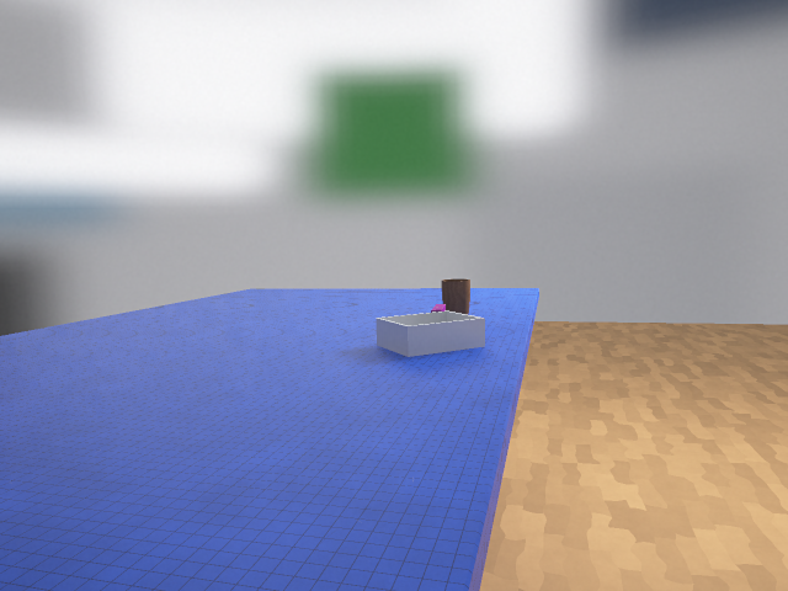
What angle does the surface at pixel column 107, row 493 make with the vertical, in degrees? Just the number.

90

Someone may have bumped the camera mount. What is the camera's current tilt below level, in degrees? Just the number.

6

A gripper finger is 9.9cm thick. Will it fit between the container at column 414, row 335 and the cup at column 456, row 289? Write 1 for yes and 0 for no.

1

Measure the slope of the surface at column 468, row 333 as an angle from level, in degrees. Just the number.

90

